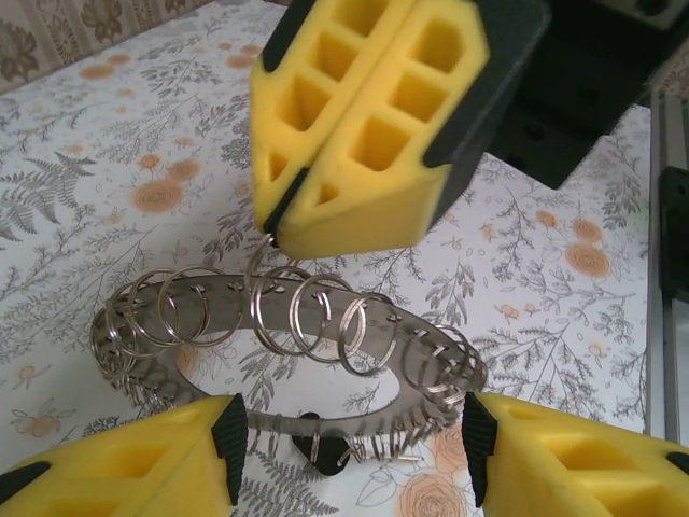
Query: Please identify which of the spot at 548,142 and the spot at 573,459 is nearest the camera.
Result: The spot at 573,459.
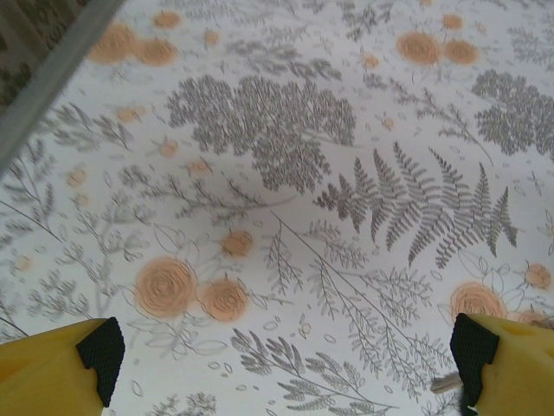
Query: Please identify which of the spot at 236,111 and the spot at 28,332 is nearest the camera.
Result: The spot at 28,332.
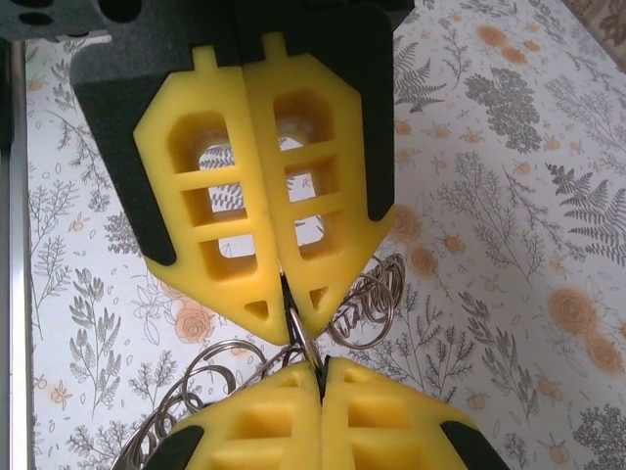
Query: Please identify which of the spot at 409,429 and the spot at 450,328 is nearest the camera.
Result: The spot at 409,429.
